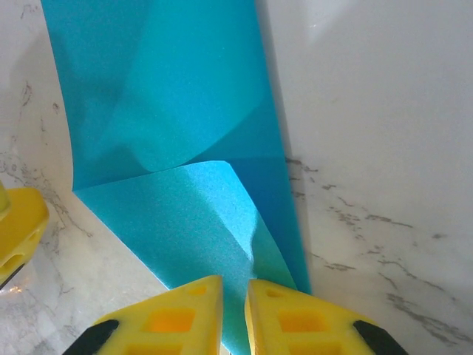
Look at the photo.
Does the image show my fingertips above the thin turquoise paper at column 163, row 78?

no

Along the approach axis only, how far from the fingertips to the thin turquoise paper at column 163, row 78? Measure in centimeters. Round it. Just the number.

3

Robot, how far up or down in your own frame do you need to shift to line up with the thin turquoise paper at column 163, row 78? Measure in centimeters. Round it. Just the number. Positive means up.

6

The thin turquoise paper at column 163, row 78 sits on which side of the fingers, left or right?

left

